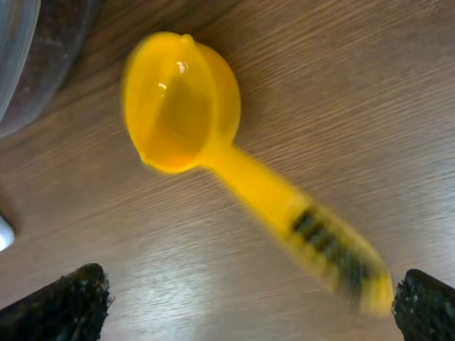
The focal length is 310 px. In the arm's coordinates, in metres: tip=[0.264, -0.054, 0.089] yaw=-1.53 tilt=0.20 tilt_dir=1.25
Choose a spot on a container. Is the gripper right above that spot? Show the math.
Container: pixel (29, 31)
Going straight down, the gripper lands at: (287, 172)
Offset right in the image ~ -0.092 m
Offset up in the image ~ 0.075 m
Image right, in the arm's axes = (cos(yaw), sin(yaw)) = (cos(-1.53), sin(-1.53)) = (0.041, -0.999)
Image up, in the arm's axes = (-sin(yaw), cos(yaw)) = (0.999, 0.041)
Move = offset right * image right + offset up * image up = -0.092 * (0.041, -0.999) + 0.075 * (0.999, 0.041) = (0.071, 0.095) m
Goal = tip + move = (0.264, -0.054) + (0.071, 0.095) = (0.335, 0.041) m
Length of the move = sqrt(0.071**2 + 0.095**2) = 0.119 m
Lined up (within 0.02 m)? 0.119 >= 0.02, so no
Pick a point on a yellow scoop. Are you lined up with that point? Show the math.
Yellow scoop: pixel (162, 65)
Going straight down, the gripper lands at: (287, 172)
Offset right in the image ~ -0.058 m
Offset up in the image ~ 0.061 m
Image right, in the arm's axes = (cos(yaw), sin(yaw)) = (cos(-1.53), sin(-1.53)) = (0.041, -0.999)
Image up, in the arm's axes = (-sin(yaw), cos(yaw)) = (0.999, 0.041)
Move = offset right * image right + offset up * image up = -0.058 * (0.041, -0.999) + 0.061 * (0.999, 0.041) = (0.059, 0.060) m
Goal = tip + move = (0.264, -0.054) + (0.059, 0.060) = (0.323, 0.006) m
Length of the move = sqrt(0.059**2 + 0.060**2) = 0.084 m
Lined up (within 0.02 m)? 0.084 >= 0.02, so no
